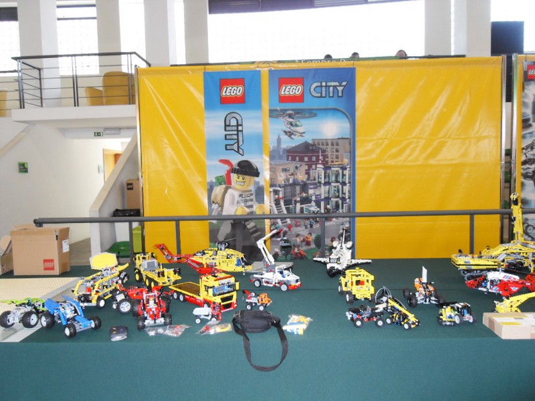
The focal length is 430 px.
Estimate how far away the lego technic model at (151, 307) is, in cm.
199.2
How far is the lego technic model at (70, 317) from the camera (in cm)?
178.8
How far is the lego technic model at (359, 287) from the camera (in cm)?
213.2
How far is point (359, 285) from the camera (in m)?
2.067
